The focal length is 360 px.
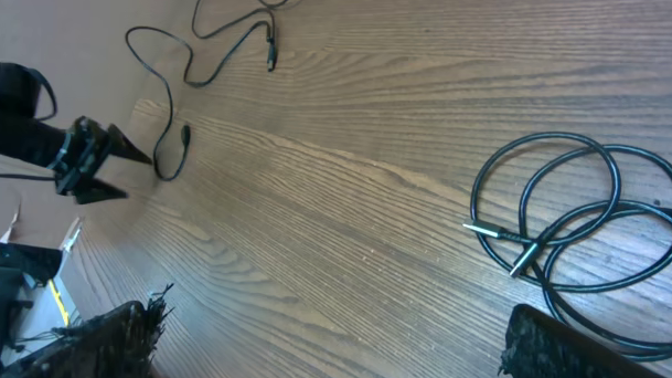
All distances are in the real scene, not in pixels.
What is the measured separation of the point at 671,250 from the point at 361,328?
230 mm

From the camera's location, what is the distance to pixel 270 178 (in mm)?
455

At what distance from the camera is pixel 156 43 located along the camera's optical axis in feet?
2.61

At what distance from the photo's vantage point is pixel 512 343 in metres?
0.09

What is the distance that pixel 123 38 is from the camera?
74.6 centimetres

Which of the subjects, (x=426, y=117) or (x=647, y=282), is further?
(x=426, y=117)

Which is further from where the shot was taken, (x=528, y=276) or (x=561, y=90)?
(x=561, y=90)

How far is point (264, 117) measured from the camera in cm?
50.0

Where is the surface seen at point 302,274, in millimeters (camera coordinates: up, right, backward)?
(-91, -35, -382)

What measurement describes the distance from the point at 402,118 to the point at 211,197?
0.30m

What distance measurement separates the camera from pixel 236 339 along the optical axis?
0.41m

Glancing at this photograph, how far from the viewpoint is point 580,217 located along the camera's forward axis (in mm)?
252

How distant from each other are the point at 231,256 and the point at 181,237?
0.13 meters

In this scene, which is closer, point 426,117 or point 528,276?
point 528,276

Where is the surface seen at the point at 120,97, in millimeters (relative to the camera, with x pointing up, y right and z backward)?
(198, -468, -773)

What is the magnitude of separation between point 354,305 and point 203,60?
538 millimetres

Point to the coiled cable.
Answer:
(575, 230)

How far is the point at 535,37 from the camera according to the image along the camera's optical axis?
1.011 feet
